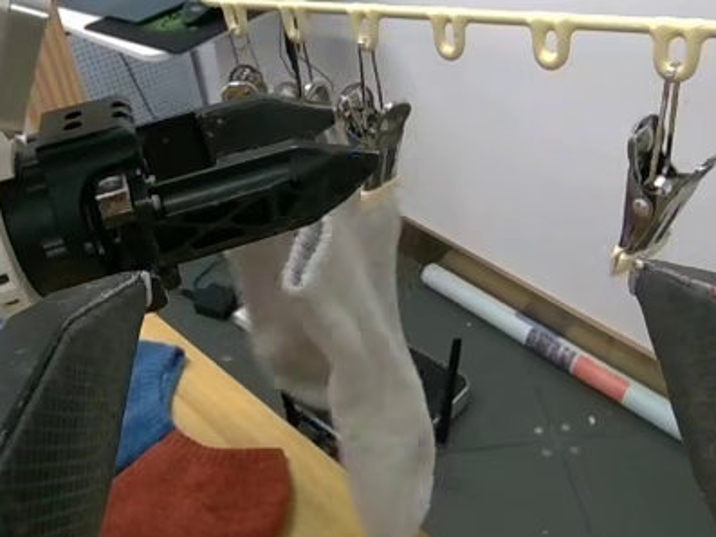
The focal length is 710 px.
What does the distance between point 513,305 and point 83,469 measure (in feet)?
4.513

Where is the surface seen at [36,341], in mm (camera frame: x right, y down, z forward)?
(-35, 8, 76)

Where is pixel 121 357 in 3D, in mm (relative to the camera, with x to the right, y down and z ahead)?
(-31, 12, 94)

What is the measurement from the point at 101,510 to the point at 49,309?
26mm

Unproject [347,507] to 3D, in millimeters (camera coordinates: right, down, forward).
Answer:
(-6, 134, 408)

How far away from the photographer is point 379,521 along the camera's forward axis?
1.177 feet

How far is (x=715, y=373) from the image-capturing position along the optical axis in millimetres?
87

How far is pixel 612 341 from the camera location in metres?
1.260

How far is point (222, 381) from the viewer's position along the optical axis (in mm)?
483

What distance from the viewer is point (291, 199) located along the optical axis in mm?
210

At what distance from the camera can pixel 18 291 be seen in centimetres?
19.7

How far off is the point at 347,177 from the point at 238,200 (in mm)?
35

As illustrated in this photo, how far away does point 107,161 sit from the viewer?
0.645ft

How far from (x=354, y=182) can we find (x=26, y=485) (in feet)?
0.536

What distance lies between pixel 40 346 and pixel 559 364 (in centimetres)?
129.9

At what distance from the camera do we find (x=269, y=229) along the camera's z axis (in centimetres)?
21.4

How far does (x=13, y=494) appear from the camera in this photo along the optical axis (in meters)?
0.065
